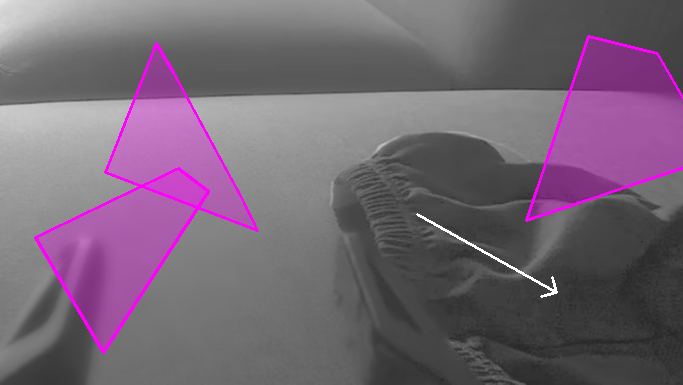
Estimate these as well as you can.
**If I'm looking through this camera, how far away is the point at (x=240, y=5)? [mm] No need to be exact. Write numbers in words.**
seven hundred twelve millimetres

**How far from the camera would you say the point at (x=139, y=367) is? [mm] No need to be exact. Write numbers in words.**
two hundred fifteen millimetres

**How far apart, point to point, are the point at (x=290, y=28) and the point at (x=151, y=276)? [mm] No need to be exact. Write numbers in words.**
four hundred eighty-eight millimetres

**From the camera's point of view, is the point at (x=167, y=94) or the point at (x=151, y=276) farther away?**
the point at (x=167, y=94)

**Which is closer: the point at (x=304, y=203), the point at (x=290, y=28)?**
the point at (x=304, y=203)

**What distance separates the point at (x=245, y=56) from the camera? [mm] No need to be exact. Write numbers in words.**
six hundred forty millimetres

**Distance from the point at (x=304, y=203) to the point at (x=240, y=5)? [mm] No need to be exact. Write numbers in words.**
four hundred sixty-one millimetres

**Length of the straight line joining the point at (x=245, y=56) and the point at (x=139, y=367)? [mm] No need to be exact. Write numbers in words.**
four hundred seventy-seven millimetres

